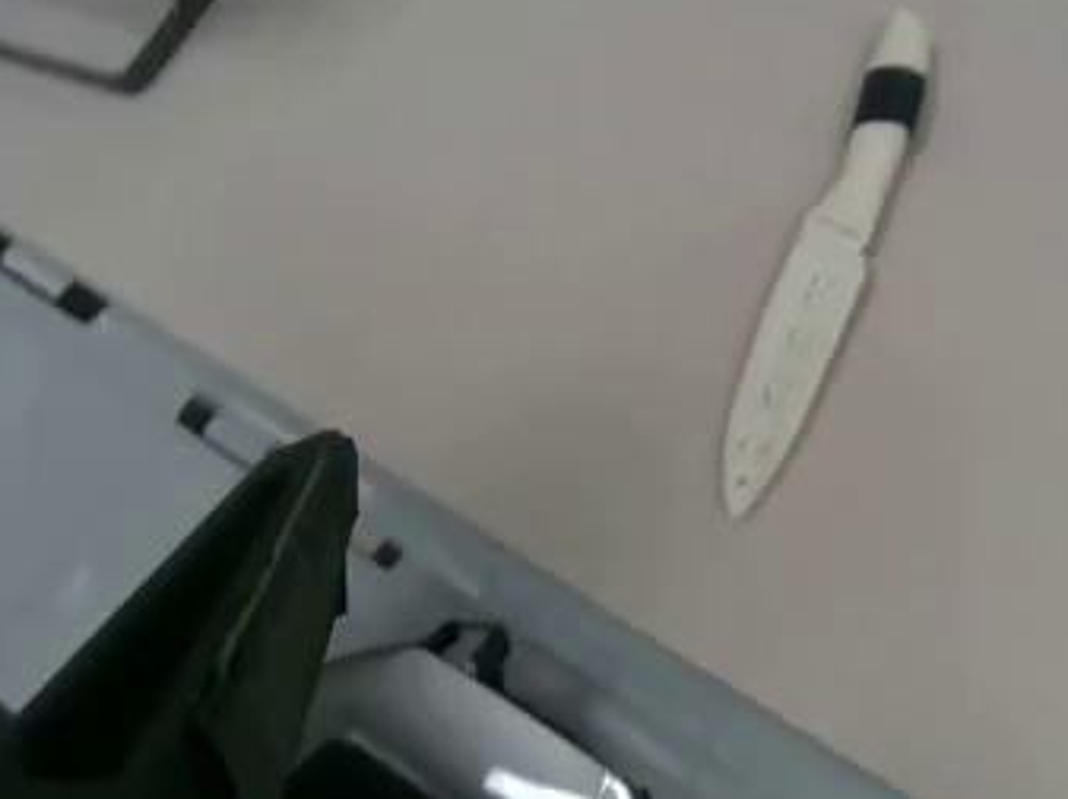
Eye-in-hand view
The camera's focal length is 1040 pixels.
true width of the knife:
1.0 in
